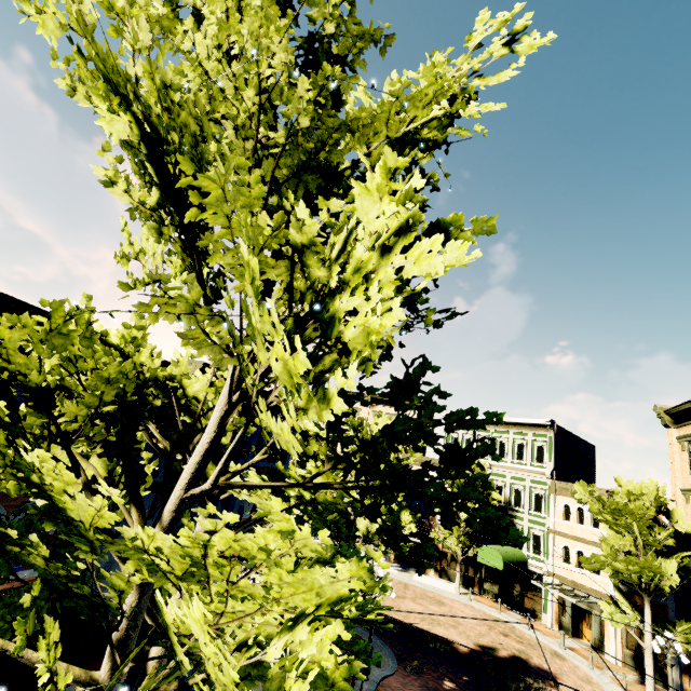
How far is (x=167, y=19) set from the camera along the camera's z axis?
16.6 ft

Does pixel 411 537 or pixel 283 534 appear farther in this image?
pixel 411 537

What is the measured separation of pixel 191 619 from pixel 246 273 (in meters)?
2.70

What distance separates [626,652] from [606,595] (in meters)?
2.76

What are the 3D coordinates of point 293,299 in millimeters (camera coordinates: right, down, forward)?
(-578, -506, 3811)

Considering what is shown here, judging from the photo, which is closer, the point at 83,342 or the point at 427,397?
the point at 427,397

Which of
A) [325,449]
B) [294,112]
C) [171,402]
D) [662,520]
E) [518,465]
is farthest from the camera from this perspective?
[518,465]

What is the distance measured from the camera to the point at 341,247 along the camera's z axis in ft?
12.5

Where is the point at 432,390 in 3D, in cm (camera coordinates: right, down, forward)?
(88, 45, 349)

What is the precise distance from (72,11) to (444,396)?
21.7ft

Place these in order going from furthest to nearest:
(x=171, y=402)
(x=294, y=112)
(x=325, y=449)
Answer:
(x=171, y=402) → (x=294, y=112) → (x=325, y=449)

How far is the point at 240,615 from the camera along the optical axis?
3.48 metres

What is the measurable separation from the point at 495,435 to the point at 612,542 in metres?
13.5

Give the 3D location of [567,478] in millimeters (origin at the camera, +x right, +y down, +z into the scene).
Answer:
(18674, 11222, 29078)

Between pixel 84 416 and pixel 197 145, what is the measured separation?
3.54 m

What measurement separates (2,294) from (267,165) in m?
5.60

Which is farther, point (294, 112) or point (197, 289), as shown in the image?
point (294, 112)

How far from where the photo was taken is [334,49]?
4.44m

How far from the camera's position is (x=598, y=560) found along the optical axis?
18312 millimetres

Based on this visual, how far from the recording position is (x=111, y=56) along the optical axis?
4094 mm

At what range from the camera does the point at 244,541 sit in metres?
3.04

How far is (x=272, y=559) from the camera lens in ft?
10.2

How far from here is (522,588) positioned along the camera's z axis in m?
26.1
